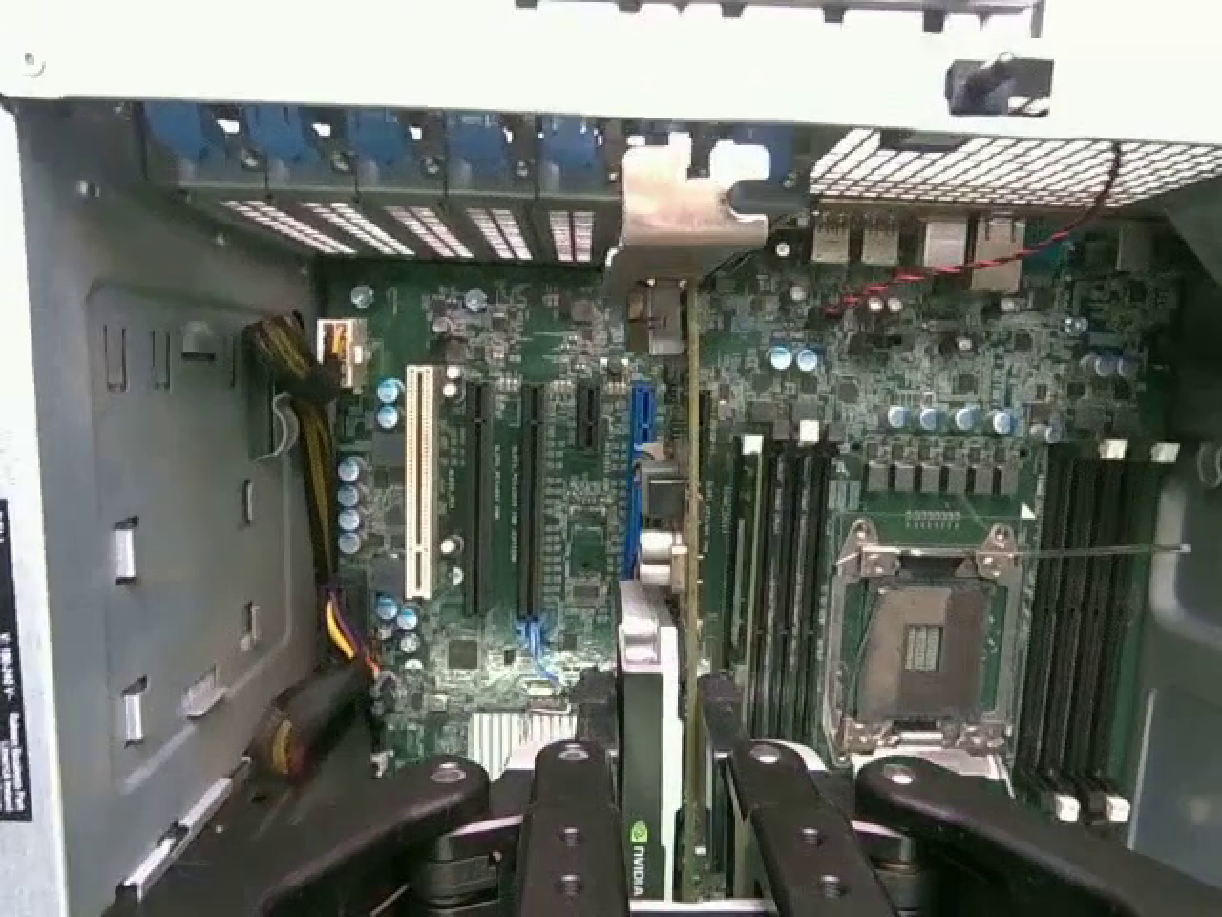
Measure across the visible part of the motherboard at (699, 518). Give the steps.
True size ≈ 31.7 cm
Edge pixels: (338, 526), (1151, 510)
Apparent size = √((1151 - 338)² + (526 - 510)²) = 813 px
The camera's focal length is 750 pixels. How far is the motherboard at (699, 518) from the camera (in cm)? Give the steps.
Depth = focal length × true size / apparent size = 750 × 31.7 / 813 = 29.2 cm
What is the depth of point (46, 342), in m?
0.141
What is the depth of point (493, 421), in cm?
28.4
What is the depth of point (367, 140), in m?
0.156
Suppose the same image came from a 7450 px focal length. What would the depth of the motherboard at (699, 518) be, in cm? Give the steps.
Depth = focal length × true size / apparent size = 7450 × 31.7 / 813 = 290.5 cm
